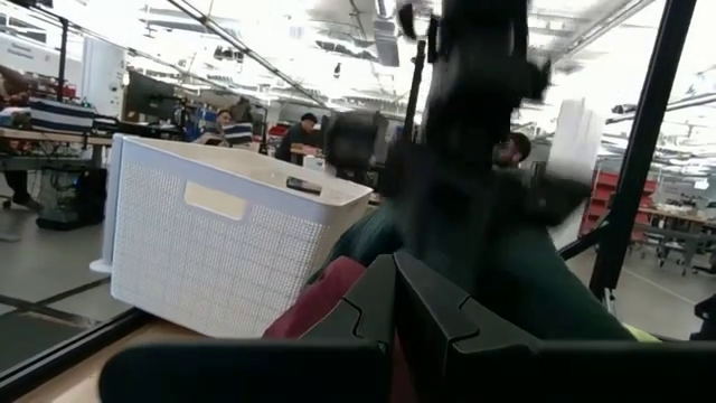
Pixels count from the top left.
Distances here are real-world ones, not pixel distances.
- Quick check: how far is the spot at pixel (x=660, y=76) from the spot at pixel (x=624, y=99)?
- about 444.2 centimeters
- How far is it from the spot at pixel (x=103, y=362) over to the spot at pixel (x=217, y=197)?
- about 22.7 centimeters
- Distance of the spot at pixel (x=624, y=99) from the lens?
- about 419.1 centimeters
- So how far is the spot at pixel (x=135, y=318) from the spot at pixel (x=22, y=115)?
- about 363.3 centimeters
- What is the distance between the camera and the spot at pixel (x=22, y=115)?
- about 297.4 centimeters
